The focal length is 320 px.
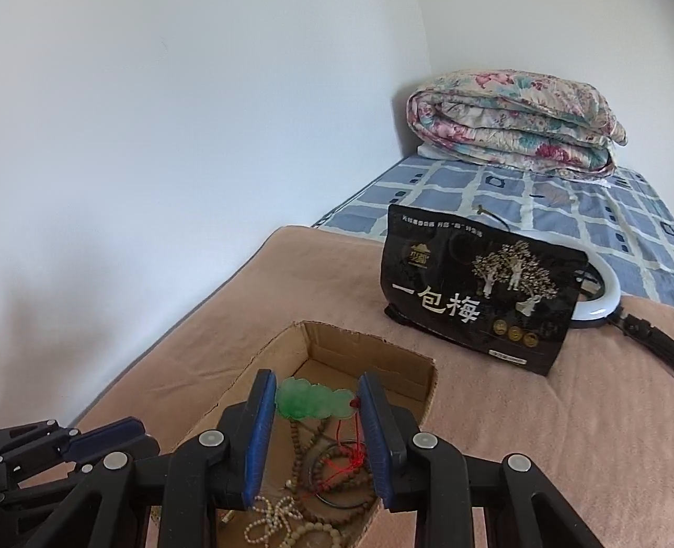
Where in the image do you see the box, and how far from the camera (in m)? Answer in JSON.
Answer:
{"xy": [407, 384], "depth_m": 0.312}

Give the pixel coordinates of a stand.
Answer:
(624, 313)

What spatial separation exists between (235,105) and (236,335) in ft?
1.280

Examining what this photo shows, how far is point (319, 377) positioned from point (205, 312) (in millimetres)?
240

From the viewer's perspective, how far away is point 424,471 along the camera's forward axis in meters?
0.068

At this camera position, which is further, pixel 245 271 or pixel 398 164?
pixel 398 164

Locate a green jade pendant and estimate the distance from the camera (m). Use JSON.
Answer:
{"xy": [313, 399], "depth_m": 0.123}

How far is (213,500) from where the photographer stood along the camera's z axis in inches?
2.25

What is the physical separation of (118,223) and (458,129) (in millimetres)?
973

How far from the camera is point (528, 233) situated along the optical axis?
54.5 centimetres

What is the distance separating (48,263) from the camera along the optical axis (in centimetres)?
29.1

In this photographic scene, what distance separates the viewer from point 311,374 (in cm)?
35.8

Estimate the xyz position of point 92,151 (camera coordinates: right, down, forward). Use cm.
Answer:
(-31.6, -16.9, 31.2)

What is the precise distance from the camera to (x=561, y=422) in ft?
0.829

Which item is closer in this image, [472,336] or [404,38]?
[472,336]

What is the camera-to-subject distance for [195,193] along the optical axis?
0.471 meters

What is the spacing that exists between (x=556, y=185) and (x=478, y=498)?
3.282 feet

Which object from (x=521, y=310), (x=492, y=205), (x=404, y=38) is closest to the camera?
(x=521, y=310)

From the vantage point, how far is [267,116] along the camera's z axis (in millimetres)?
557

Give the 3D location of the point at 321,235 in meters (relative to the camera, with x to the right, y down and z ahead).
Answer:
(-0.029, -0.075, 0.621)
